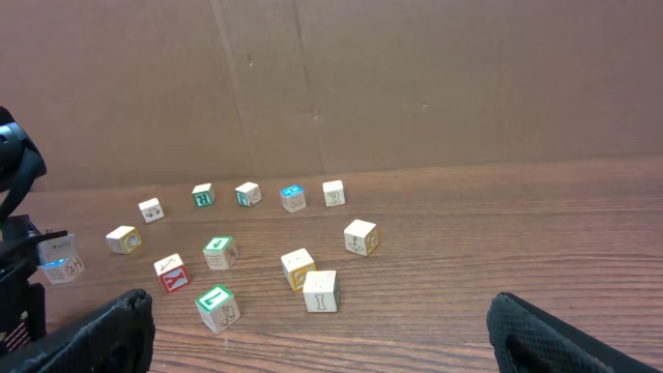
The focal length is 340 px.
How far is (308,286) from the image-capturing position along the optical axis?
0.332m

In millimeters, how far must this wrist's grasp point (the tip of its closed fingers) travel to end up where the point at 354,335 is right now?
238

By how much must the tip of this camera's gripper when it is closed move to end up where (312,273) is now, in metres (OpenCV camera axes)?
(-0.017, 0.056, 0.254)

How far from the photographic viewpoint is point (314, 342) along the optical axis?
0.308 meters

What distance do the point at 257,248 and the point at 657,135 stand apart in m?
0.629

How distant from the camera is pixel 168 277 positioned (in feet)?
1.300

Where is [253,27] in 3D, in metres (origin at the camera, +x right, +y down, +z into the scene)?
(-0.128, -0.269, 0.571)

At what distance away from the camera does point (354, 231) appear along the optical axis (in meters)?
0.408

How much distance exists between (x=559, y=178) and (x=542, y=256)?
0.204 metres

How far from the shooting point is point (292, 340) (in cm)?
31.4

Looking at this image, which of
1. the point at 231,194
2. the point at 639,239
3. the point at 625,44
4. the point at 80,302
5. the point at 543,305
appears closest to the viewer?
the point at 543,305

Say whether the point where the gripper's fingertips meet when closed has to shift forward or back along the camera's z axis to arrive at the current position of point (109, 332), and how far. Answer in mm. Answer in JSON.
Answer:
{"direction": "back", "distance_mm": 21}

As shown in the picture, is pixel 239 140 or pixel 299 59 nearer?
pixel 299 59

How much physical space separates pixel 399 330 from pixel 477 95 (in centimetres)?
40.6

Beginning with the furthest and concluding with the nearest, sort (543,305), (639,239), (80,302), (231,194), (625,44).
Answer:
(231,194)
(625,44)
(80,302)
(639,239)
(543,305)

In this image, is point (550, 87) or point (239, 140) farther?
point (239, 140)

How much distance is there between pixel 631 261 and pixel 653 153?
31.1 centimetres

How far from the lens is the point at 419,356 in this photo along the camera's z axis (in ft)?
0.915

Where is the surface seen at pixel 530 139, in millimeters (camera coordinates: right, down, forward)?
(337, -76, 555)

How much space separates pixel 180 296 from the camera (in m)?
0.394

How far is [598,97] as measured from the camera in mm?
509

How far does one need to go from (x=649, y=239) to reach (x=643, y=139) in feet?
0.844

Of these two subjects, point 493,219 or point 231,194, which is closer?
point 493,219

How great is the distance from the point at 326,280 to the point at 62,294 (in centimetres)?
36.1

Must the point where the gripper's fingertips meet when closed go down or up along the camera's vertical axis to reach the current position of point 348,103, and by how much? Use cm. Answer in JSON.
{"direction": "up", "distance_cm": 17.9}

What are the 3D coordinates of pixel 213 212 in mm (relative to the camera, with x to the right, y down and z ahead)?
(-198, 48, 579)

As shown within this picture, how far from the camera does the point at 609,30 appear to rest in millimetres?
471
